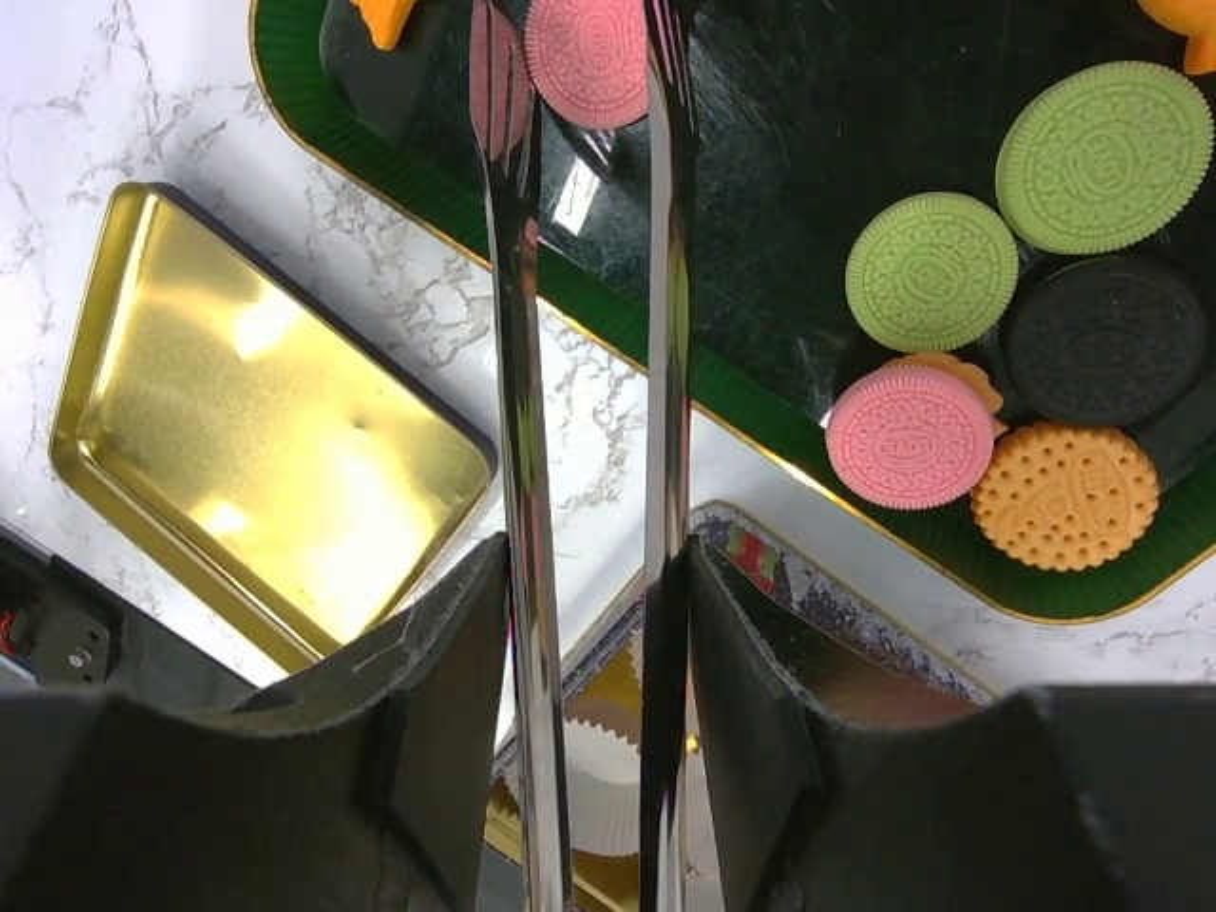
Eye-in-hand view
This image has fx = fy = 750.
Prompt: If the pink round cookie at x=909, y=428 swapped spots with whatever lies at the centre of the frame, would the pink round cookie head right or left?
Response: left

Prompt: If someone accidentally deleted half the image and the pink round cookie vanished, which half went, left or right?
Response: right

